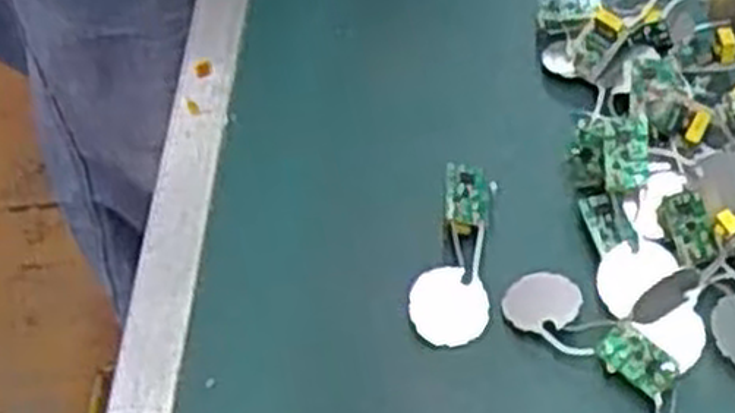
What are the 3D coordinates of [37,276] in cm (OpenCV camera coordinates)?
(-35.1, 7.4, 126.3)

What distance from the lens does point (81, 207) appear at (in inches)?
34.69

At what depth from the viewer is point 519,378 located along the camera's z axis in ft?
1.164

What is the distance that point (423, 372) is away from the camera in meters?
0.362

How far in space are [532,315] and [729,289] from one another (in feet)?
0.213

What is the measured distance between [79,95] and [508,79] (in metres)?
0.387

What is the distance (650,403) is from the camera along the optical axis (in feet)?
1.111

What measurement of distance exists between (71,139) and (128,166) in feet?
0.135

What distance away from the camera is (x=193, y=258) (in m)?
0.389

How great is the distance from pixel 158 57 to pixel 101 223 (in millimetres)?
255

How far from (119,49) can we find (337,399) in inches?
14.69

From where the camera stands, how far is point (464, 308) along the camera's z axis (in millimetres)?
366

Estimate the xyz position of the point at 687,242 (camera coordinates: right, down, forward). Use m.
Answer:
(0.104, 0.012, 0.363)

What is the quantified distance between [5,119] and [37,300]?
25.6 centimetres

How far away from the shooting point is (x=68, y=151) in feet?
2.672

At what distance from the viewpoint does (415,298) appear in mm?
363

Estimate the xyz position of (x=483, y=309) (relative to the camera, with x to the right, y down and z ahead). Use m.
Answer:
(0.038, 0.034, 0.368)

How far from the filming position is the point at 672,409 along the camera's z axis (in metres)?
0.340
